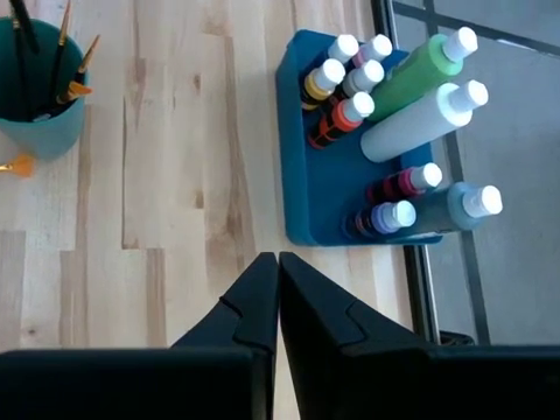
For this image, determine the depth of the surface at <428, 60>.
A) 23.0 cm
B) 42.3 cm
B
How far from the camera would you say the surface at <39, 163> is?
A) 35.7 cm
B) 69.4 cm
C) 18.3 cm
D) 9.4 cm
A
For this image, is the surface at <522, 120> less than 430 cm away from the camera?
A) No
B) Yes
B
dist the surface at <428, 60> to the surface at <7, 330>?
A) 34.1 cm
B) 16.0 cm
C) 23.3 cm
D) 49.9 cm
D
delta depth the surface at <7, 330> vs the surface at <273, 306>?
A) 24.6 cm
B) 12.8 cm
A
depth of the surface at <256, 95>
A) 26.4 cm
B) 14.6 cm
C) 47.6 cm
C
How far off is the surface at <118, 272> from whoever took this picture?
A) 37.0 cm
B) 17.5 cm
C) 78.3 cm
A
Can you estimate how far the surface at <522, 120> is from the surface at <273, 306>?
A) 112.0 cm
B) 245.9 cm
B
